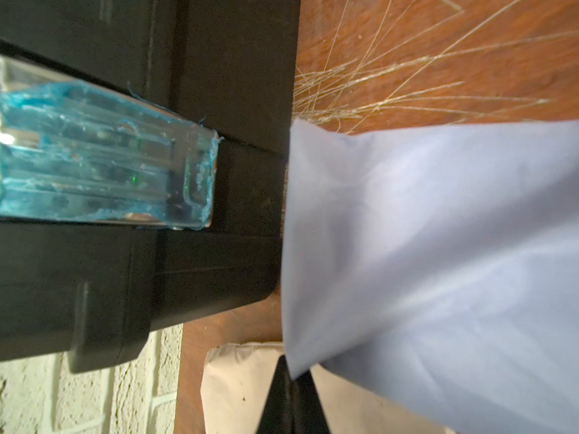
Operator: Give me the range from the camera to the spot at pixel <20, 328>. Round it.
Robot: Along the camera's viewing axis, the spot at pixel <20, 328> is 8 centimetres out.
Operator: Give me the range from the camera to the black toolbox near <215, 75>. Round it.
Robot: Along the camera's viewing axis, the black toolbox near <215, 75> is 13 centimetres out.
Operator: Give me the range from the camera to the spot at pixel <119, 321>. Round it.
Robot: Along the camera's viewing axis, the spot at pixel <119, 321> is 10 centimetres out.
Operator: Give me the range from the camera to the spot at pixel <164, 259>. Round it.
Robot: Along the camera's viewing axis, the spot at pixel <164, 259> is 11 centimetres out.
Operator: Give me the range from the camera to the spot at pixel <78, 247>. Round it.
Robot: Along the camera's viewing axis, the spot at pixel <78, 247> is 9 centimetres out.
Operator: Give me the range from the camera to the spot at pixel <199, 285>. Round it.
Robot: Along the camera's viewing axis, the spot at pixel <199, 285> is 12 centimetres out.
